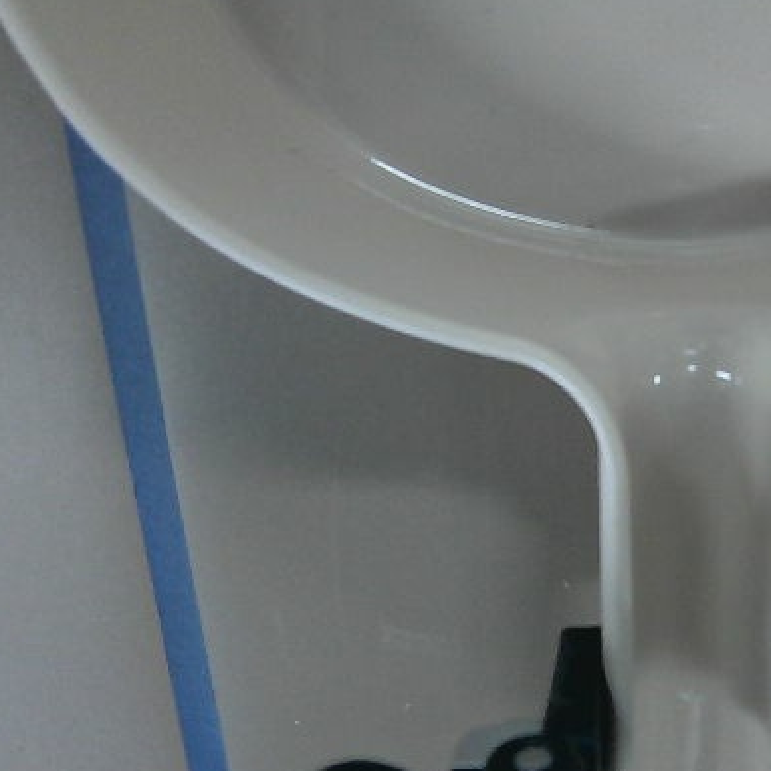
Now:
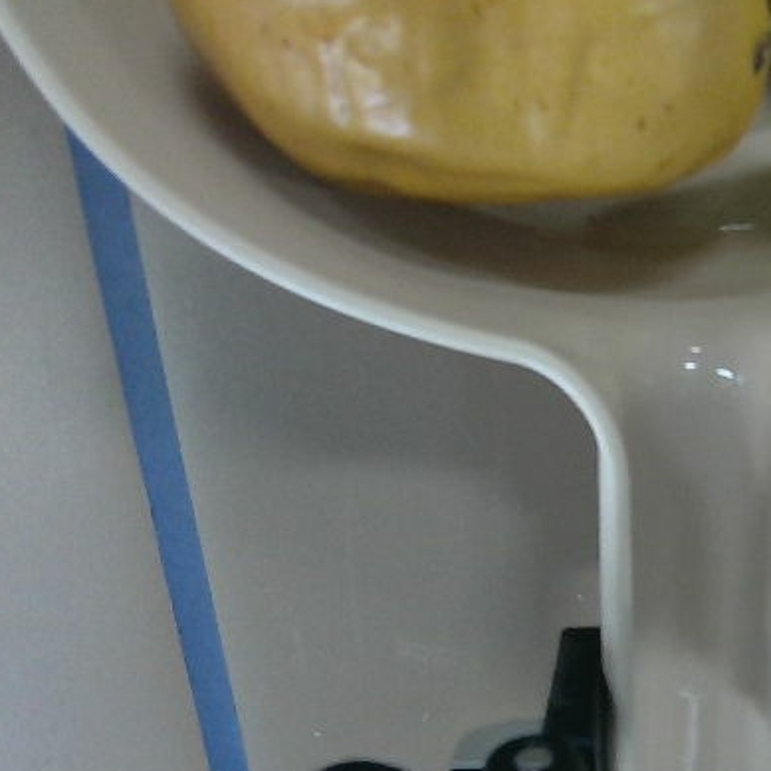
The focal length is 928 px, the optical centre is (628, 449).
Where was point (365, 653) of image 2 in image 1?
[349, 639]
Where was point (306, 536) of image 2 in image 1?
[291, 518]
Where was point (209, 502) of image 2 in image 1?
[193, 482]
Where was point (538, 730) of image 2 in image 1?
on the gripper
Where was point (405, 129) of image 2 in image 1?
moved
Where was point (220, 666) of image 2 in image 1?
[201, 652]
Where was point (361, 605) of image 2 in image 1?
[346, 590]
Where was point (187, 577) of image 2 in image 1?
[169, 559]
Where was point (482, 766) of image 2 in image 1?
on the gripper
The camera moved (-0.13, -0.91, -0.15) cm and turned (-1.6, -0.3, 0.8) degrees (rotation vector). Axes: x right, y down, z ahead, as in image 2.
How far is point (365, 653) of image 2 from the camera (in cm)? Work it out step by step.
Same point in image 1: (349, 639)
Lens distortion: small
With the camera's turn undone = (349, 639) rotated by (1.6, 0.3, -0.8) degrees = (358, 616)
Shift in y = 616 - 653 = -37 px
Pixels from centre = 616 - 449 = 167 px
Depth = (focal length * move down - pixels from centre * move ahead) / shift = (928 * (-0.91) - 167 * (-0.15)) / (-37) = (-844.48 - (-25.05)) / (-37) = -819.43 / (-37) = 22.1 cm
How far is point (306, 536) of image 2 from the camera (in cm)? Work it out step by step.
Same point in image 1: (291, 518)
Lens distortion: small
With the camera's turn undone = (291, 518) rotated by (1.6, 0.3, -0.8) degrees = (298, 497)
Shift in y = 497 - 536 = -39 px
Pixels from centre = 497 - 449 = 48 px
Depth = (focal length * move down - pixels from centre * move ahead) / shift = (928 * (-0.91) - 48 * (-0.15)) / (-39) = (-844.48 - (-7.2)) / (-39) = -837.28 / (-39) = 21.5 cm
